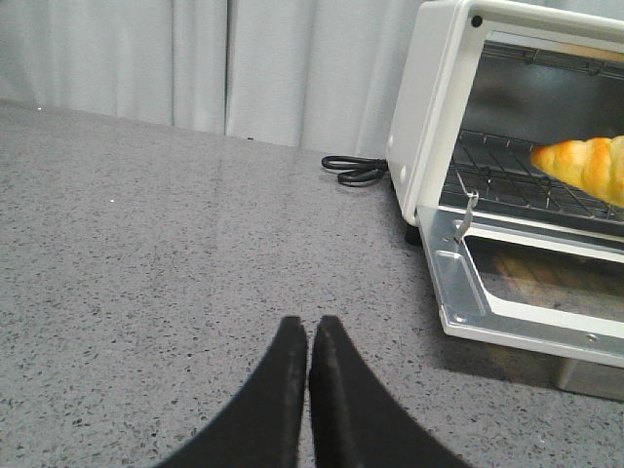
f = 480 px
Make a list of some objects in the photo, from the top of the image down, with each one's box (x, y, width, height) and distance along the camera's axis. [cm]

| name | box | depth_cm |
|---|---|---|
| white toaster oven | [386, 0, 238, 398] | 54.4 |
| yellow orange food item | [530, 136, 94, 72] | 37.0 |
| black power cord | [321, 155, 67, 31] | 58.1 |

